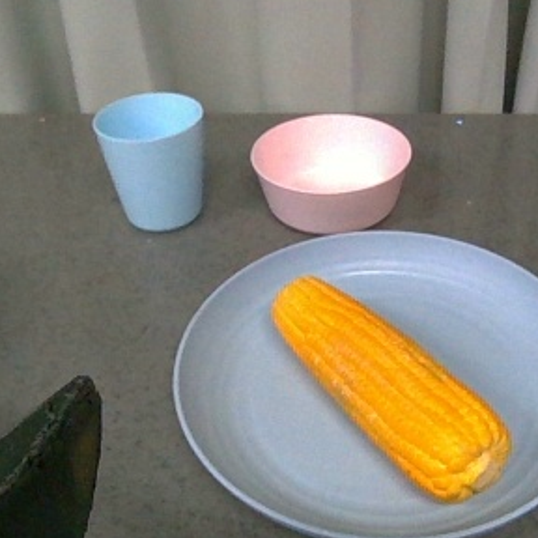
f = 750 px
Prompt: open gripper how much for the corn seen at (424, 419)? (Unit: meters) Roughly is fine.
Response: About 0.05 metres.

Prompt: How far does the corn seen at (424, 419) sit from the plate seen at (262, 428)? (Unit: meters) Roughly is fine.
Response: About 0.09 metres.

